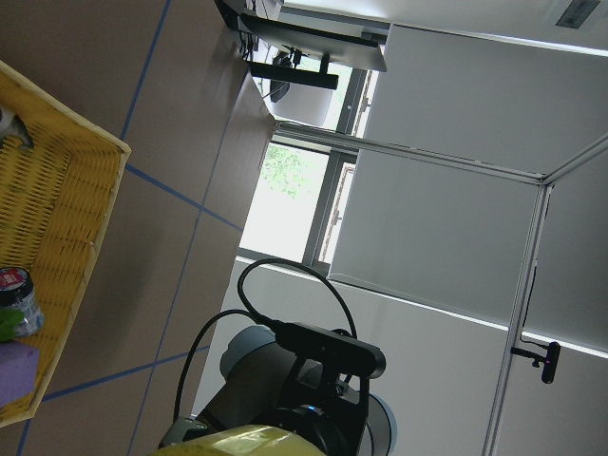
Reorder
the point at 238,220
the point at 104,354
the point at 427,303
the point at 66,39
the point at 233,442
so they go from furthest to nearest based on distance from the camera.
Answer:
1. the point at 427,303
2. the point at 238,220
3. the point at 104,354
4. the point at 66,39
5. the point at 233,442

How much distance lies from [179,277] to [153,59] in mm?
473

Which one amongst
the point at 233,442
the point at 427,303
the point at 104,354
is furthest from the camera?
the point at 427,303

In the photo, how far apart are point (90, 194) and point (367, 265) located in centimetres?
154.4

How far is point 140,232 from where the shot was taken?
2.647 ft

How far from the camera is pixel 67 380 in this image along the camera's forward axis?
2.354 ft

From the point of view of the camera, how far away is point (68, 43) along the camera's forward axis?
55.4cm

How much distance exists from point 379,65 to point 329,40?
163 mm

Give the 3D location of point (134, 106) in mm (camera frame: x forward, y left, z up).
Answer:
(718, 276, 200)

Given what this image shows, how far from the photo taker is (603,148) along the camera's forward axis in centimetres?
110.0

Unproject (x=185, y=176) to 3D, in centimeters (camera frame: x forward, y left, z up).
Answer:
(92.0, 24.7, 11.2)

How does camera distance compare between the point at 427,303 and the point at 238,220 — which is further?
the point at 427,303

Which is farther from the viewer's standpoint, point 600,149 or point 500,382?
point 500,382

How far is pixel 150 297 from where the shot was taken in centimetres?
90.1

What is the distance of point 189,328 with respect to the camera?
3.635ft

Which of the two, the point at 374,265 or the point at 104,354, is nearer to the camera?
the point at 104,354

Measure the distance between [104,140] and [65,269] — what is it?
17.6 centimetres

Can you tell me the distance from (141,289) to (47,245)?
294 millimetres

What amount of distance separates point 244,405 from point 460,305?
171.3 cm

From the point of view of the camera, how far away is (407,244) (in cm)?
197.6

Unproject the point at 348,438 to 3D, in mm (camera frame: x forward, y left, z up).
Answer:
(321, -32, -152)

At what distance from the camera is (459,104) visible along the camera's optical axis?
2.051 meters

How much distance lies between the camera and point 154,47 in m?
0.724
